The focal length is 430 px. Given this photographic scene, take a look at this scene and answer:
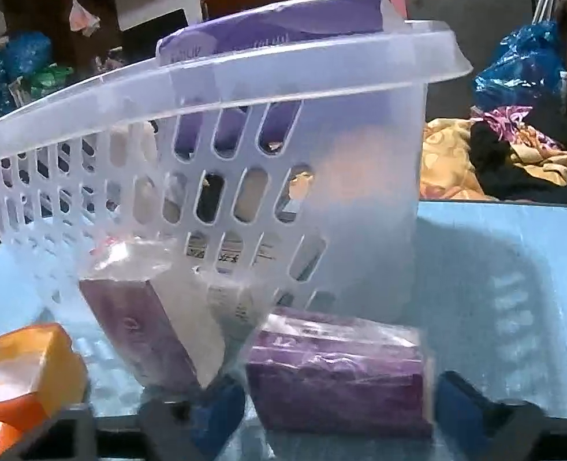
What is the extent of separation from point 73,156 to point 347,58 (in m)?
0.120

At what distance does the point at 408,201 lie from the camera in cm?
16.4

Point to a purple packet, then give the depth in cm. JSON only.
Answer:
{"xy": [340, 378], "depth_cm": 12.3}

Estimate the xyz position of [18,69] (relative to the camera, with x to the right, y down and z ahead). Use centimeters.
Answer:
(-190.1, -117.5, 249.4)

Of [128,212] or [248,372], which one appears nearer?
[248,372]

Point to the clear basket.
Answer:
(231, 65)

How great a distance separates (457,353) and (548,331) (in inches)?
1.80

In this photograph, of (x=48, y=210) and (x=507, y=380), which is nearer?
(x=507, y=380)

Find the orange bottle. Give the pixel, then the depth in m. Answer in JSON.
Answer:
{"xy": [23, 372], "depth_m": 0.156}

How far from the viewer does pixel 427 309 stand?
0.197 m

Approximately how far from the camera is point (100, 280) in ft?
0.521

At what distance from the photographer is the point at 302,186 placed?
0.154 metres

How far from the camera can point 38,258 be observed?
0.743 ft

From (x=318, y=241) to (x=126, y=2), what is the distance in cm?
347.1

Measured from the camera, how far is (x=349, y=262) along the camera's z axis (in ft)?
0.540

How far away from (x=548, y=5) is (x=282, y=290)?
1.754 meters

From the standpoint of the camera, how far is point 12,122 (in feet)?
0.514

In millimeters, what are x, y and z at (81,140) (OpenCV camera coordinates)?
(-82, -38, 160)

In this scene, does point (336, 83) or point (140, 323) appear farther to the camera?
point (140, 323)

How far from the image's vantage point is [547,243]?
22.3 cm
